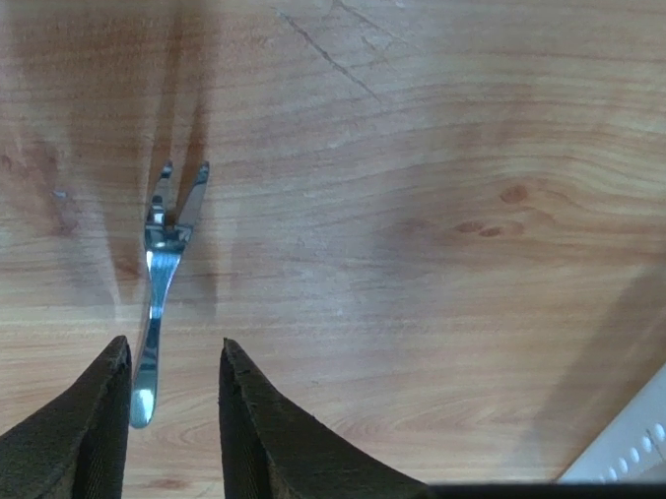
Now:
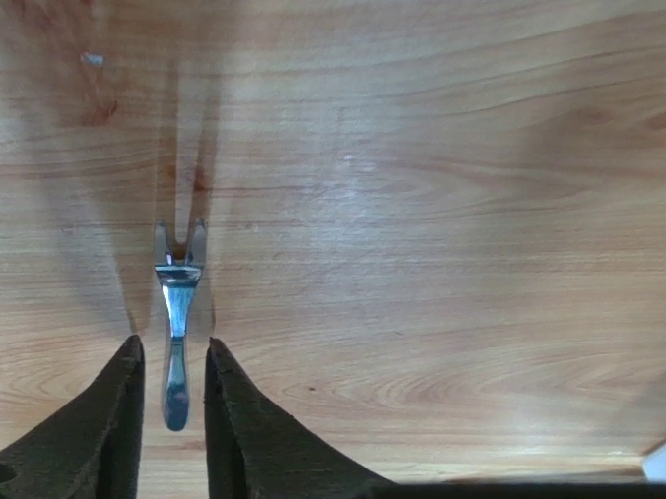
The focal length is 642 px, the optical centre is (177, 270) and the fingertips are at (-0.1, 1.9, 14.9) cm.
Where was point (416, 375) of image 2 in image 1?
[337, 416]
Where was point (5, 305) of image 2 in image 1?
out of view
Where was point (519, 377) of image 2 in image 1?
[423, 417]
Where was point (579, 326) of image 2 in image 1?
[459, 373]
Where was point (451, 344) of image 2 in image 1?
[360, 391]
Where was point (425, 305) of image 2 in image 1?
[330, 359]
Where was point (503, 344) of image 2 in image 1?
[403, 390]
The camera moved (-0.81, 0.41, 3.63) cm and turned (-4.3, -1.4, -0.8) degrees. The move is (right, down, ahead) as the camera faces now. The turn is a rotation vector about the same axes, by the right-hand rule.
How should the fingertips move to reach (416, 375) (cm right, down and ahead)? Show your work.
In image 1: (337, 416)
Lens distortion: small
Corrected for the turn = (337, 416) rotated by (4.3, 1.4, 0.8) degrees = (350, 369)
Parallax in x = 350 - 416 = -66 px
Pixels from centre = 350 - 177 = 173 px
Depth = (focal length · move right - pixels from centre · move ahead) / parallax = (642 · (-0.81) - 173 · 3.63) / (-66) = (-520.02 - 627.99) / (-66) = -1148.01 / (-66) = 17.4 cm
Right of the camera = (x - centre x) · depth / focal length = (416 - 177) · 17.4 / 642 = 6.5 cm
Down from the camera = (y - centre y) · depth / focal length = (375 - 270) · 17.4 / 642 = 2.8 cm
From the fingertips = (right, down, depth) - fingertips = (6.5, 2.8, 17.4) - (-0.1, 1.9, 14.9) = (6.6, 0.9, 2.5) cm
Between the fingers? no
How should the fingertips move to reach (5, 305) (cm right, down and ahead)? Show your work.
In image 1: out of view, so can't triangulate
Depth ≈ 14.2 cm
Right of the camera = (x - centre x) · depth / focal length = (5 - 177) · 14.2 / 642 = -3.8 cm
Down from the camera = (y - centre y) · depth / focal length = (305 - 270) · 14.2 / 642 = 0.8 cm
From the fingertips = (right, down, depth) - fingertips = (-3.8, 0.8, 14.2) - (-0.1, 1.9, 14.9) = (-3.7, -1.1, -0.7) cm
Between the fingers? maybe
